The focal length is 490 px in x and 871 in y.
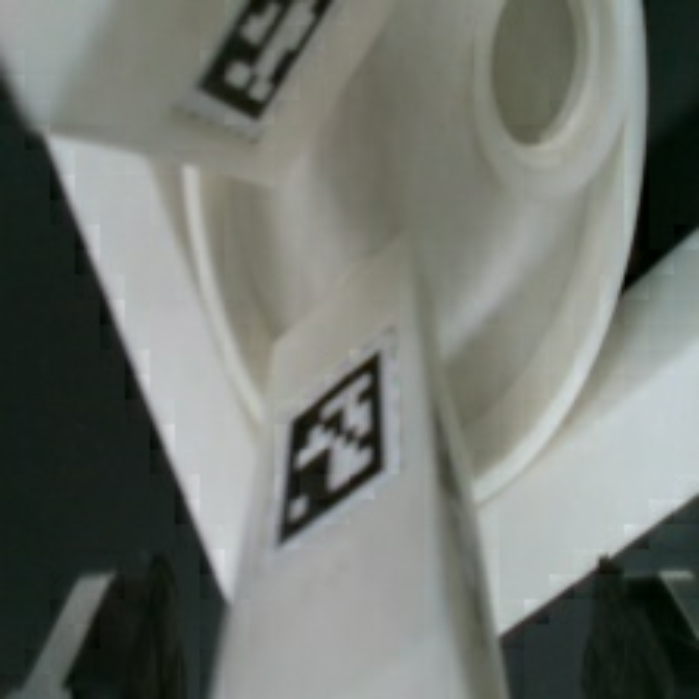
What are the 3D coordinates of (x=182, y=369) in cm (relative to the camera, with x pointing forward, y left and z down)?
(12.3, 4.3, 0.4)

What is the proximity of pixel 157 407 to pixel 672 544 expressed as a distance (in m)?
0.150

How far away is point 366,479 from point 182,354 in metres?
0.063

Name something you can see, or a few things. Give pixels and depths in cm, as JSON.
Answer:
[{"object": "round white seat", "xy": [516, 235], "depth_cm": 13.0}, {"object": "white stool leg", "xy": [351, 469], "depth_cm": 8.3}]

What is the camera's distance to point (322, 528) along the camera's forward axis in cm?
7.9

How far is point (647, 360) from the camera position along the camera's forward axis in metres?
0.115

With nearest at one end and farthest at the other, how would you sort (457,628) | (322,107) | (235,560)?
1. (457,628)
2. (322,107)
3. (235,560)

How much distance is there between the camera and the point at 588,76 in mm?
117

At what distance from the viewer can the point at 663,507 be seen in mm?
116

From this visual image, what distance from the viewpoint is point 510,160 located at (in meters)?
0.124

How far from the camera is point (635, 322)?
0.126 metres

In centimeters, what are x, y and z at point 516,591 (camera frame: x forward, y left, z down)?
(12.4, -4.1, 3.5)

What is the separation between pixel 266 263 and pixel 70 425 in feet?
0.264

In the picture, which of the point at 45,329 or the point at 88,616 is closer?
the point at 88,616

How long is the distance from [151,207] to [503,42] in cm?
8.9

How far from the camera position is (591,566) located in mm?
121

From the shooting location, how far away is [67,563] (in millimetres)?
174
